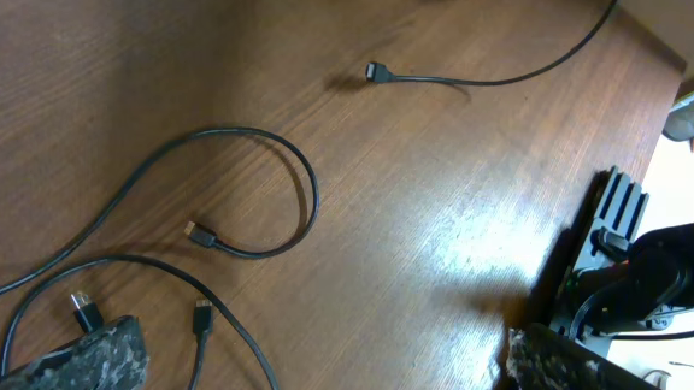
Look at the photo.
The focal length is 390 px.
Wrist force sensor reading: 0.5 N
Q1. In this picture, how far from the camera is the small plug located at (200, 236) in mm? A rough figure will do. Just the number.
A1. 335

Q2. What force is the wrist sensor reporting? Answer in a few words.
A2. 0.5 N

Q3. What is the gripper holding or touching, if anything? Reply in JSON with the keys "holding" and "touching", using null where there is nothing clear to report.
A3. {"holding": null, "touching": null}

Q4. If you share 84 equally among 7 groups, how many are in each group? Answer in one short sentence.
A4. Each group gets 12.

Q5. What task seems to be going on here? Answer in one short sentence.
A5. It looks like the task involves handling the cables, perhaps picking one up or plugging it in.

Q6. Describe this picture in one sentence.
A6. Several black cables with connectors on their ends lie on a shiny brown wood-grain surface, with dark gripper fingers at the bottom edge and a grey and black device at the right.

